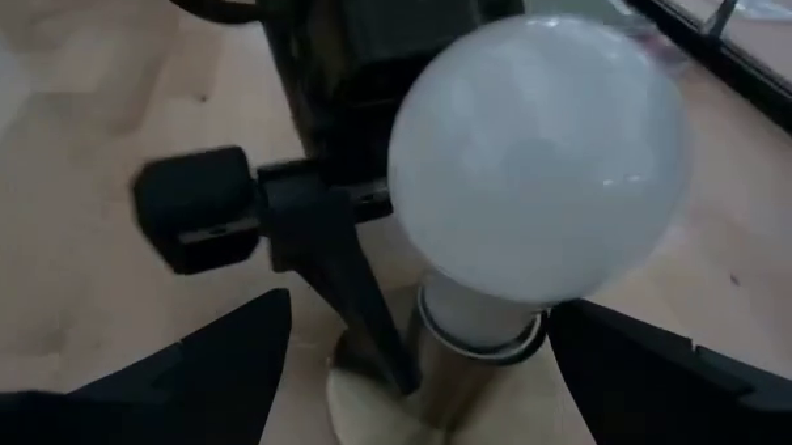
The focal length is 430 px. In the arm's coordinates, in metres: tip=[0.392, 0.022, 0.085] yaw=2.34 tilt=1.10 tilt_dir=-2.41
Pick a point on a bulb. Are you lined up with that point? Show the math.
Bulb: at (537, 172)
Where the gripper would land if lowered straight down: (388, 424)
Gap right in the picture ≈ 0.013 m
Gap up in the picture ≈ -0.005 m (measured parallel to the ground, though from here the point appears above the landing spot)
Picture right, in the arm's axes = (cos(yaw), sin(yaw)) = (cos(2.34), sin(2.34)) = (-0.696, 0.718)
Picture up, in the arm's axes = (-sin(yaw), cos(yaw)) = (-0.718, -0.696)
Move = gap right * picture right + gap up * picture up = 0.013 * (-0.696, 0.718) + (-0.005) * (-0.718, -0.696) = (-0.005, 0.013) m
Goal = tip + move = (0.392, 0.022) + (-0.005, 0.013) = (0.387, 0.035) m
Length of the move = sqrt((-0.005)^2 + 0.013^2) = 0.014 m
Lined up (within 0.02 m)? 0.014 < 0.02, so yes
